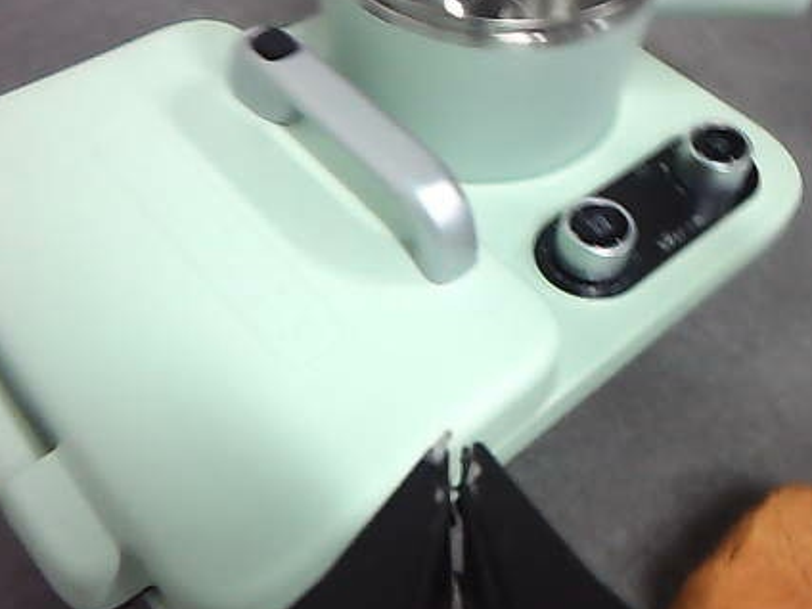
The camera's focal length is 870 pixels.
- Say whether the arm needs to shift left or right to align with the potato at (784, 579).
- right
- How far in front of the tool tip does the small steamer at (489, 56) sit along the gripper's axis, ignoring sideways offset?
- 251 millimeters
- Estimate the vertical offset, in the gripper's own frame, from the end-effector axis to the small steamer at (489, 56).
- up by 27 millimeters
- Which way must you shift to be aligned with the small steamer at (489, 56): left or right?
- right
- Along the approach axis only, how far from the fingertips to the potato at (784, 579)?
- 151 millimeters
